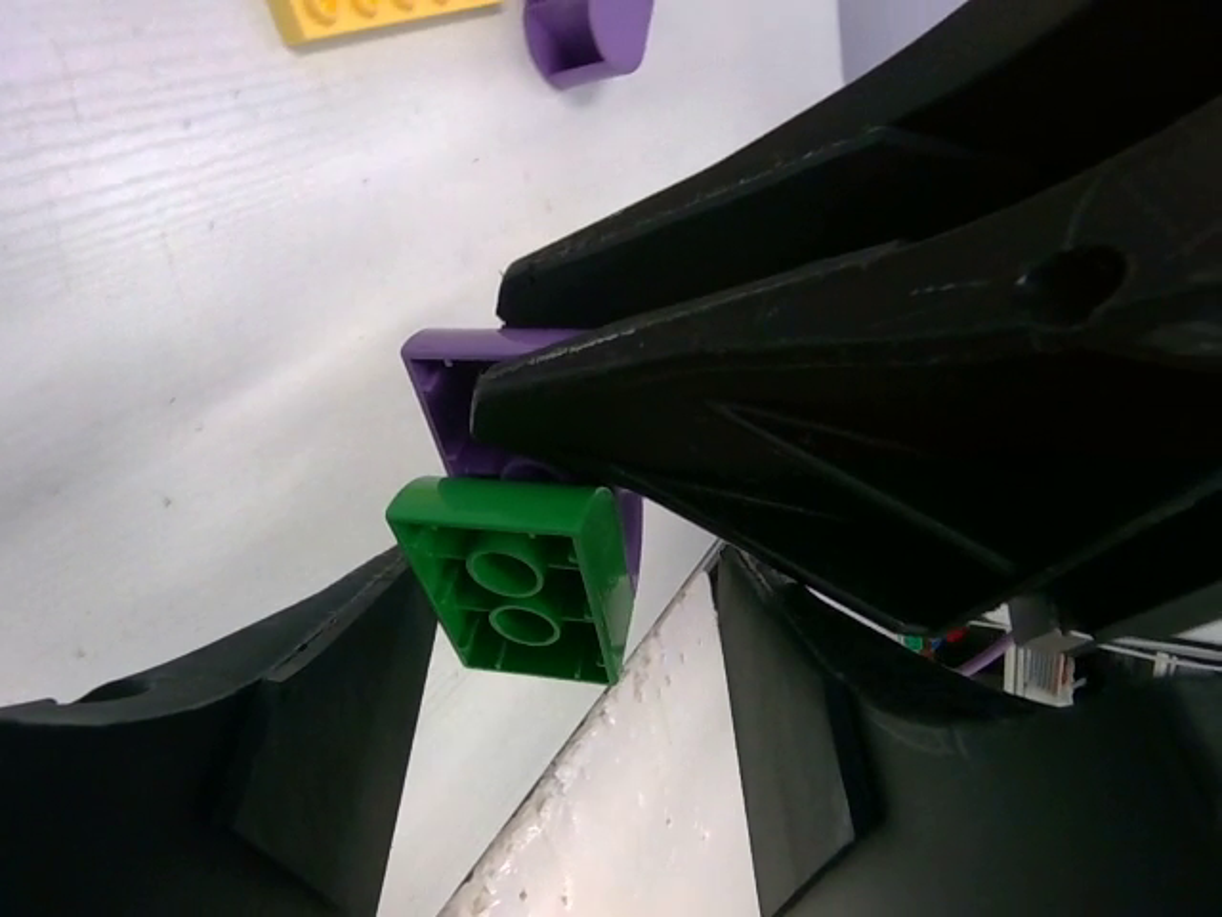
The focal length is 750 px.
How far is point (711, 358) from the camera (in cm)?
9.1
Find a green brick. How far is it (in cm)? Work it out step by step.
Location: (520, 564)
Edges: (416, 570), (631, 588)
Span in pixels = sqrt((631 - 416)**2 + (588 - 570)**2) = 216 px
Actual span ~ 3.9 cm
Depth = focal length * actual span / span in pixels = 750 * 3.9 / 216 = 13.5 cm
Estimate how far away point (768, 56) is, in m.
0.461
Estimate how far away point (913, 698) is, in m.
0.072
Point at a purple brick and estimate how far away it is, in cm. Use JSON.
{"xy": [447, 362], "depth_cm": 11.8}
